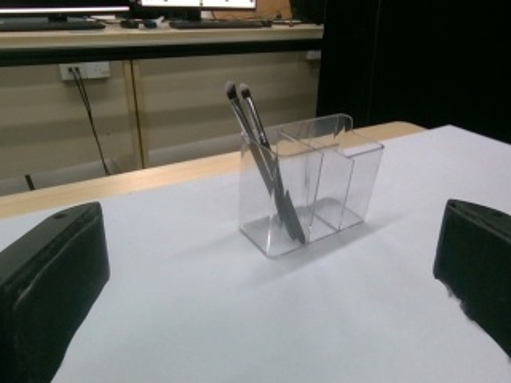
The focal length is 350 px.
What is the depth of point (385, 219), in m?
0.369
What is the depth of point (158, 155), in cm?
174.5
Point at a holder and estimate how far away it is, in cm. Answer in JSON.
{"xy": [308, 182], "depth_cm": 28.6}
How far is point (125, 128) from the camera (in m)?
1.444
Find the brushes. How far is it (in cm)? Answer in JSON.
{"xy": [261, 155], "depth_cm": 27.9}
